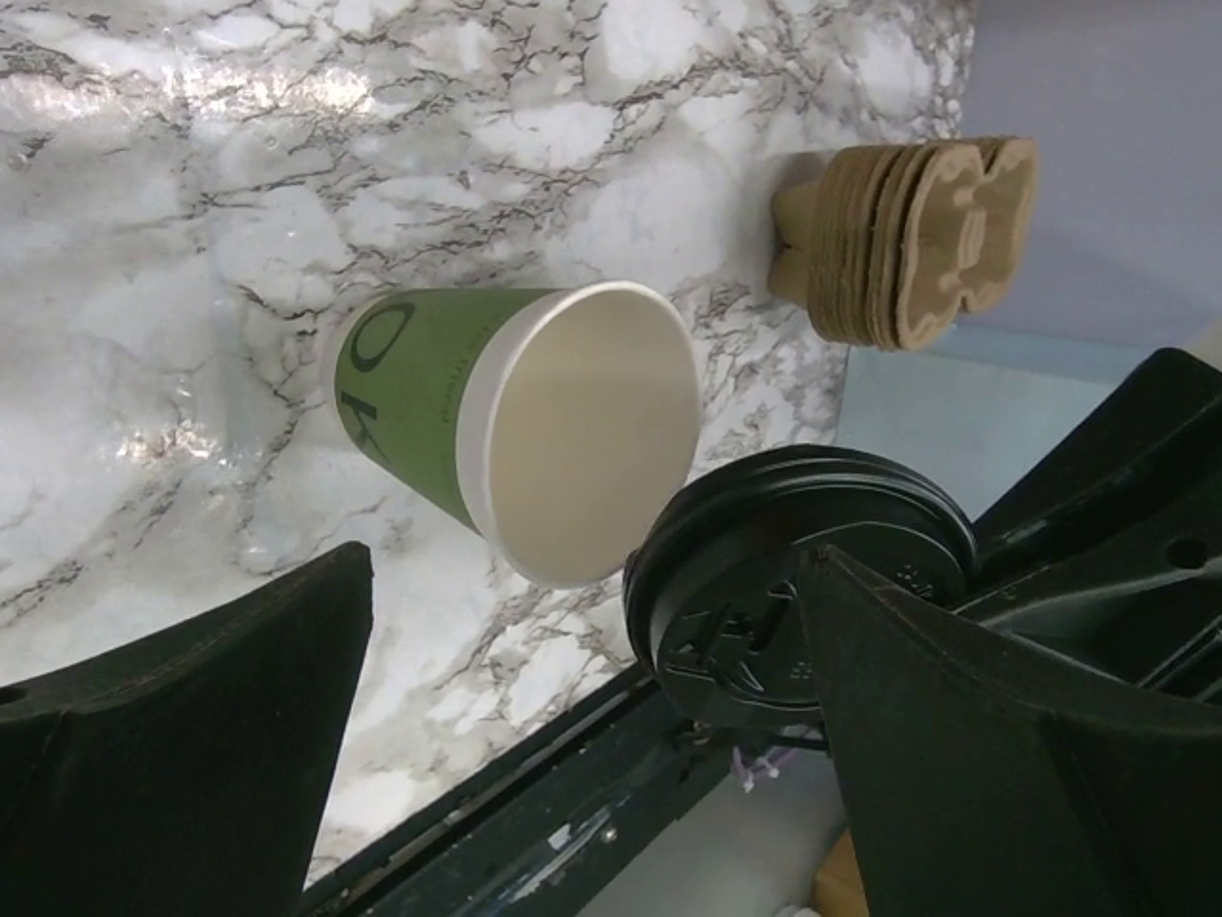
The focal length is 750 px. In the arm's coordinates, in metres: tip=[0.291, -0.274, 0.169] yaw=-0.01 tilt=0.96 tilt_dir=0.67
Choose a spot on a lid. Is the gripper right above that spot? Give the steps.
Lid: at (711, 610)
Spot straight below the gripper: (253, 425)
Gap right in the picture ≈ 0.028 m
Gap up in the picture ≈ -0.019 m
Picture right, in the arm's axes = (cos(yaw), sin(yaw)) = (cos(-0.01), sin(-0.01)) = (1.000, -0.010)
Picture up, in the arm's axes = (-sin(yaw), cos(yaw)) = (0.010, 1.000)
Move = gap right * picture right + gap up * picture up = 0.028 * (1.000, -0.010) + (-0.019) * (0.010, 1.000) = (0.028, -0.019) m
New position = tip + move = (0.291, -0.274) + (0.028, -0.019) = (0.319, -0.293) m
Distance to move = sqrt(0.028^2 + (-0.019)^2) = 0.034 m
Lined up (within 0.02 m)? 0.034 >= 0.02, so no
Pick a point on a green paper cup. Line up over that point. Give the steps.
Green paper cup: at (537, 411)
Spot straight below the gripper: (253, 425)
Gap right in the picture ≈ 0.044 m
Gap up in the picture ≈ 0.011 m
Picture right, in the arm's axes = (cos(yaw), sin(yaw)) = (cos(-0.01), sin(-0.01)) = (1.000, -0.010)
Picture up, in the arm's axes = (-sin(yaw), cos(yaw)) = (0.010, 1.000)
Move = gap right * picture right + gap up * picture up = 0.044 * (1.000, -0.010) + 0.011 * (0.010, 1.000) = (0.044, 0.011) m
New position = tip + move = (0.291, -0.274) + (0.044, 0.011) = (0.335, -0.263) m
Distance to move = sqrt(0.044^2 + 0.011^2) = 0.045 m
Lined up already (within 0.02 m)? 0.045 >= 0.02, so no
